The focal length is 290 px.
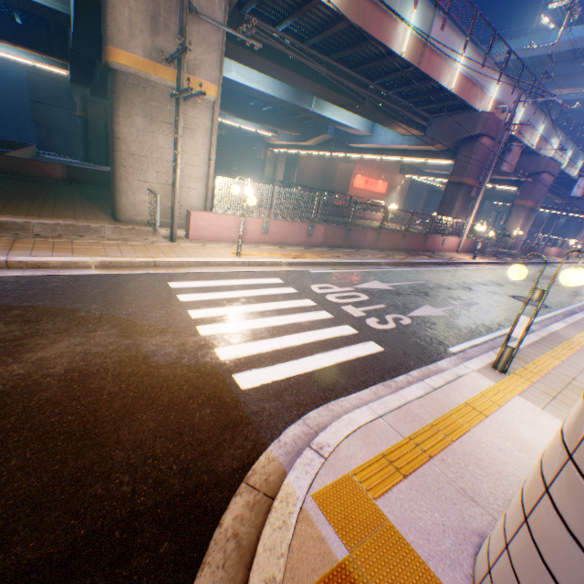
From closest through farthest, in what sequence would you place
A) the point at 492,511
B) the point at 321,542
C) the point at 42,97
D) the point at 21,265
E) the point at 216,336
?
the point at 321,542 → the point at 492,511 → the point at 216,336 → the point at 21,265 → the point at 42,97

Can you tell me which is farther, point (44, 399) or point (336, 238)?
point (336, 238)

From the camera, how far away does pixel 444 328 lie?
760 cm

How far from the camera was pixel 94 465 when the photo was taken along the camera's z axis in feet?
8.96

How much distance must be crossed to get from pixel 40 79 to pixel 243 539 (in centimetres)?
5301

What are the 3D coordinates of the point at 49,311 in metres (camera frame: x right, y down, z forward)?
(-4.10, 0.33, 4.94)

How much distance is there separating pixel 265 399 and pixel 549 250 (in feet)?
141

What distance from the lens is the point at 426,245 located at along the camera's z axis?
18.8m

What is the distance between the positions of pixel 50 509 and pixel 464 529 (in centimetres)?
352

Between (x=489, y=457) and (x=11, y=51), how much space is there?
38782mm

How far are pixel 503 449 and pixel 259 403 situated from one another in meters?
3.10

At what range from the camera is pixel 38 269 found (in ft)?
20.7

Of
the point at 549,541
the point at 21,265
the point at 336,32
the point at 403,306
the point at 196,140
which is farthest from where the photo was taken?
the point at 336,32

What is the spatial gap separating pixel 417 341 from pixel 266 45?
15.3 metres

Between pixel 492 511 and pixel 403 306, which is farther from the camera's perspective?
pixel 403 306

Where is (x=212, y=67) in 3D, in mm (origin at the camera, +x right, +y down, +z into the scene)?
(-2660, -7492, 9727)

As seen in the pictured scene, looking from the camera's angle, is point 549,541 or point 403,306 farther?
point 403,306

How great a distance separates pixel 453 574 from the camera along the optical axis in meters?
2.27

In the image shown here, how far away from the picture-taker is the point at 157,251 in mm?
8422

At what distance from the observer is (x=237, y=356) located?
477 centimetres

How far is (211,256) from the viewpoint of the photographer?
8922mm

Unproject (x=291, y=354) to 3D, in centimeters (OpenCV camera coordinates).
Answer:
(-1, 109, 511)

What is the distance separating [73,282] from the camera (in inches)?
240
